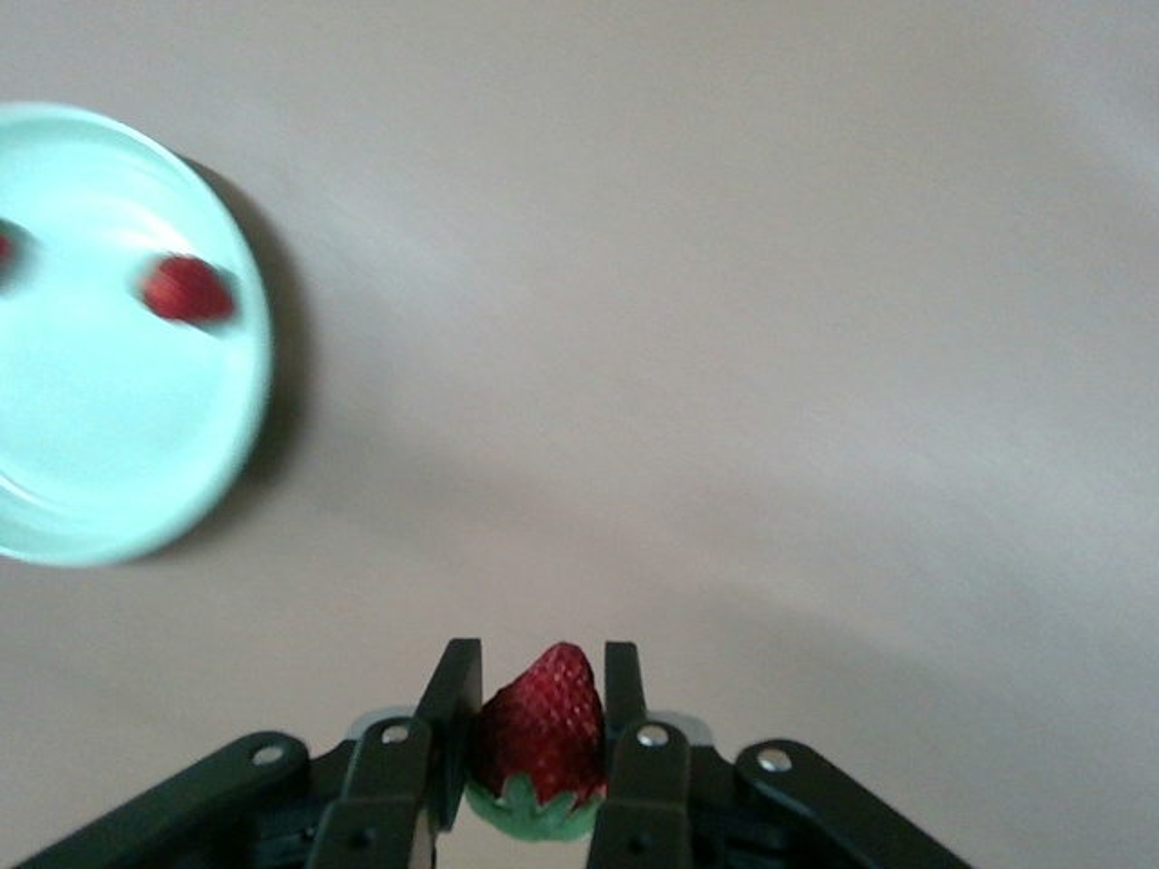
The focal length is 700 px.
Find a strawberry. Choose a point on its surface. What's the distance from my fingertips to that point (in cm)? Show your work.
Where the fingertips would meet: pixel (541, 707), depth ≈ 16.4 cm
Strawberry: pixel (187, 290), depth ≈ 29.7 cm
Forward = object depth - fingertip depth = 29.7 - 16.4 = 13.3 cm
Right of the fingertips ≈ -15.9 cm
Down from the fingertips ≈ -12.7 cm
Distance = sqrt(forward^2 + right^2 + down^2) = sqrt(13.3^2 + (-15.9)^2 + (-12.7)^2) = 24.3 cm
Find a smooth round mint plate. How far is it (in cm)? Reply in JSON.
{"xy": [131, 408], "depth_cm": 32.3}
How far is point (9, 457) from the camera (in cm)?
32.8
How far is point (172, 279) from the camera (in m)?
0.29
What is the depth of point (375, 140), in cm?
31.1
